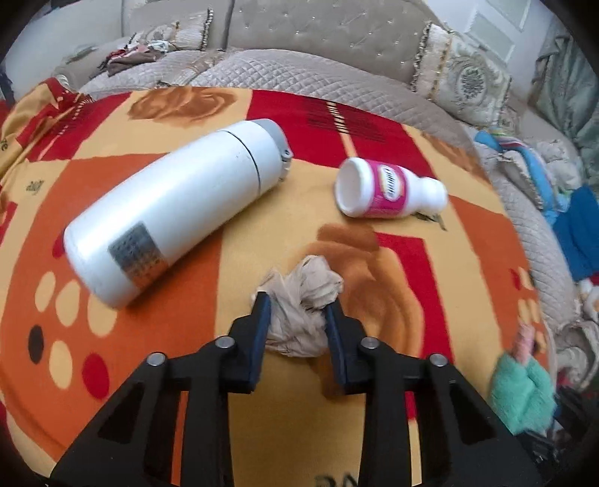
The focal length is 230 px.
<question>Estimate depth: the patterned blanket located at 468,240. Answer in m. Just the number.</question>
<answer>0.216</answer>
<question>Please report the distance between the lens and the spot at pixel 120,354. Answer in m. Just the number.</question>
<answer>0.105</answer>
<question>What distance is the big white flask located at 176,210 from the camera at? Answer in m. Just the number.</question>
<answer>0.114</answer>
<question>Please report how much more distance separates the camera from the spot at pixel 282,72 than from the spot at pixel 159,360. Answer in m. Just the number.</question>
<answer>0.647</answer>
